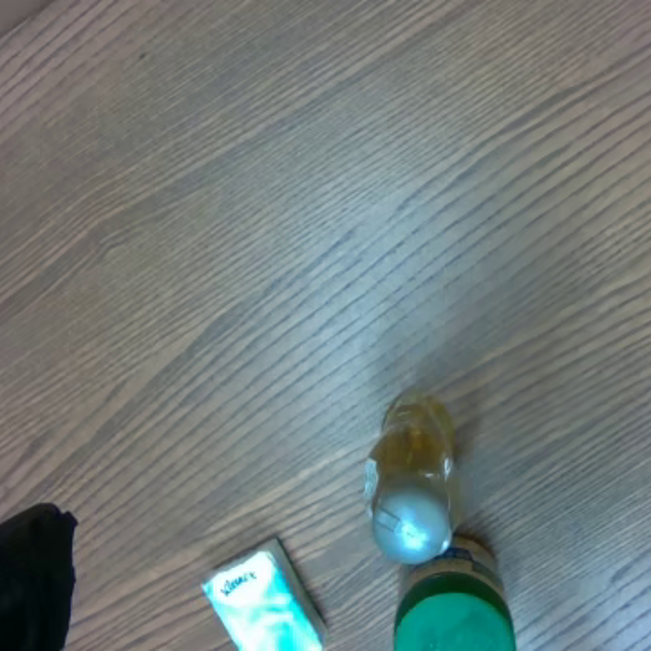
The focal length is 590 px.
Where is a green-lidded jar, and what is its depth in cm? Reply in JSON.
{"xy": [452, 617], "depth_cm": 30.8}
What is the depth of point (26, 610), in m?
0.08
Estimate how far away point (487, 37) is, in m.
0.38
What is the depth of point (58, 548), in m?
0.09
